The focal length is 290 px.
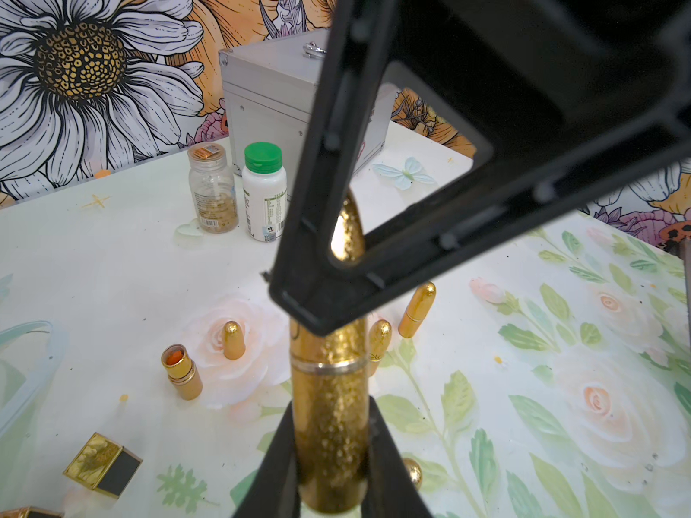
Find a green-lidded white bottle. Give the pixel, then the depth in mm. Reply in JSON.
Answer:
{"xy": [264, 192], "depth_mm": 322}

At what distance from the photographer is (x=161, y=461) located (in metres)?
0.22

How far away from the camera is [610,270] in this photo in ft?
1.46

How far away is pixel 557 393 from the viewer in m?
0.30

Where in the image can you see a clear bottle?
(212,187)

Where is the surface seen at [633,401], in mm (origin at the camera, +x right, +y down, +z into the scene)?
(292, 135, 313)

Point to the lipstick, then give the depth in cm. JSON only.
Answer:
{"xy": [330, 404], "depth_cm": 6.7}

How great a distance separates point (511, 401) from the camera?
0.29 metres

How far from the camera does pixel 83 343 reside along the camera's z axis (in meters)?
0.26

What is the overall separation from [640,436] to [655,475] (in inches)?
1.19

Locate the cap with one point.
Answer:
(348,229)

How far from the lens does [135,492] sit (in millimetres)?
203

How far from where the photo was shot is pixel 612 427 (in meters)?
0.29

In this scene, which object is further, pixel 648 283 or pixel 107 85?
pixel 648 283

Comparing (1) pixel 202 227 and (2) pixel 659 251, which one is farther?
(2) pixel 659 251

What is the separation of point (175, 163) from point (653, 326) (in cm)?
70.0

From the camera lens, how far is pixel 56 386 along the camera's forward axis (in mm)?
236

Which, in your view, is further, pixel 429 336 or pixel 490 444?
pixel 429 336

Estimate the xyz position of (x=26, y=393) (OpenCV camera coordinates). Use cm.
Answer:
(-25.9, 10.2, 22.9)

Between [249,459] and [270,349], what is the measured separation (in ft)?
0.28
